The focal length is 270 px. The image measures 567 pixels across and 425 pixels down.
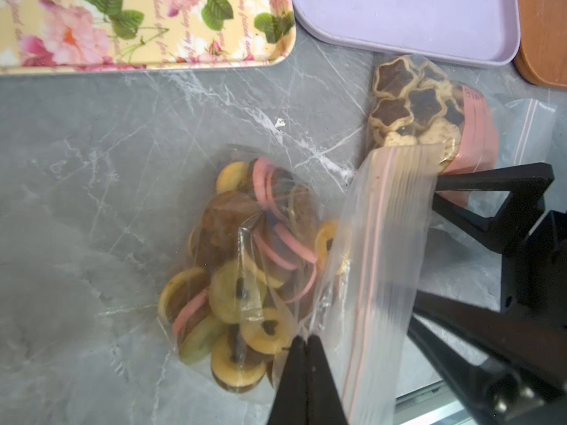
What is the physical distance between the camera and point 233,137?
0.568 feet

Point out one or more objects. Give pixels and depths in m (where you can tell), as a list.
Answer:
- ziploc bag (372, 253)
- grey marble table (37, 213): 0.151 m
- cookies (239, 287)
- floral tray (108, 18): 0.155 m

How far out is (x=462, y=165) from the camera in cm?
19.0

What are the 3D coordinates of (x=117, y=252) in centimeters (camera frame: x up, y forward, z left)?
(-2.0, 15.9, 9.1)

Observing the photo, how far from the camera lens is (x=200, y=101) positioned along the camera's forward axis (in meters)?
0.169

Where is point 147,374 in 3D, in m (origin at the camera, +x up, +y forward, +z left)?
(-0.084, 0.161, 0.075)

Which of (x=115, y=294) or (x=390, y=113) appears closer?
(x=115, y=294)

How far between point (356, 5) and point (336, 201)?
0.142m

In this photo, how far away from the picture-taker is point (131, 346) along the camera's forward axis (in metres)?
0.160

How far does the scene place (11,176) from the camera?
14.8cm

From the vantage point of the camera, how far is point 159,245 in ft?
0.535

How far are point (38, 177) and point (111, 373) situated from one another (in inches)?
4.13

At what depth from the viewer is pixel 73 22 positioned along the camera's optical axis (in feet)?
0.496

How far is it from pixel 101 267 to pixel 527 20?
40.7 cm

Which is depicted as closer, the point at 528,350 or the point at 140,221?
the point at 528,350

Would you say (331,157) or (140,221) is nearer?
(140,221)

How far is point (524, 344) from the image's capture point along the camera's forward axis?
99 mm

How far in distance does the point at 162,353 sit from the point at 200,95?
0.145m
